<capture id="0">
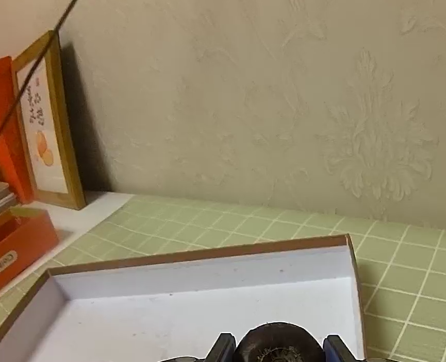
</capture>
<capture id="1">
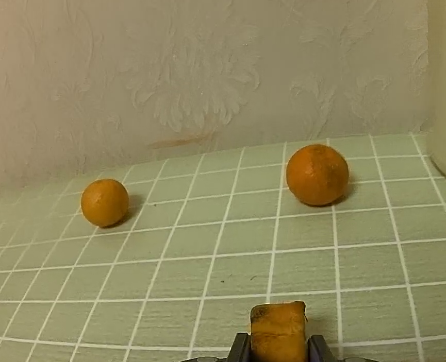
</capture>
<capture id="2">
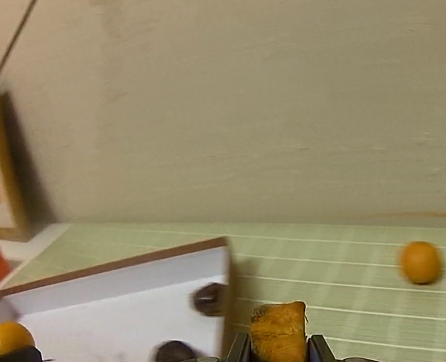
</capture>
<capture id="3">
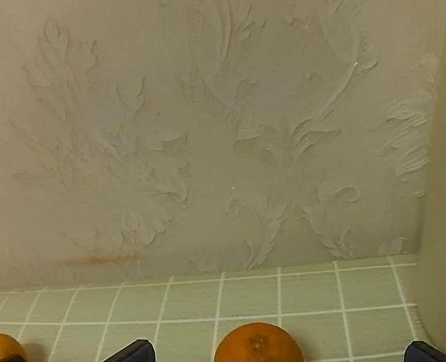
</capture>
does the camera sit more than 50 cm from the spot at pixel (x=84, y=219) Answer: no
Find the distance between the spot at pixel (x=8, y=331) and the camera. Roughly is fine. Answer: 24 cm
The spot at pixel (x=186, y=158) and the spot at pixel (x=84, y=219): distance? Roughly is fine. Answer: 9 cm
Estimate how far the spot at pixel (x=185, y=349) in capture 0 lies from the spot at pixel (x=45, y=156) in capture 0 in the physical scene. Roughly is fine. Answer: 62 cm
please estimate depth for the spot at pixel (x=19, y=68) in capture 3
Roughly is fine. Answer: 22 cm
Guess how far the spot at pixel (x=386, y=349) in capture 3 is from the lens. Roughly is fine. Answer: 17 cm
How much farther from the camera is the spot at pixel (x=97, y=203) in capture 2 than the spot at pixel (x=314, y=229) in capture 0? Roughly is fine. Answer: 29 cm
